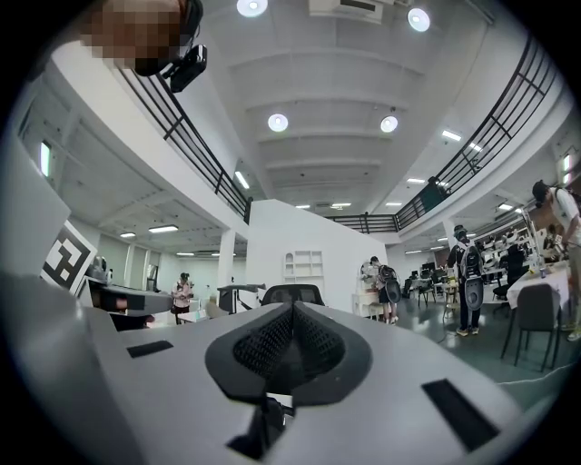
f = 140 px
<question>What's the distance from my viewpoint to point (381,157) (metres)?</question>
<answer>5.293 m</answer>
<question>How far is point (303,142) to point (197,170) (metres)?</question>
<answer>4.407 m</answer>
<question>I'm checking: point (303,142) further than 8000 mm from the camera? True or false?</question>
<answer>False</answer>
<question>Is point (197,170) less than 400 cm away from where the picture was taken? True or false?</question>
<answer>True</answer>
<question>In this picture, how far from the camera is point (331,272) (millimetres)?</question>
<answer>3595 mm</answer>
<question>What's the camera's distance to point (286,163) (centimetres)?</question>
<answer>600.0 cm</answer>
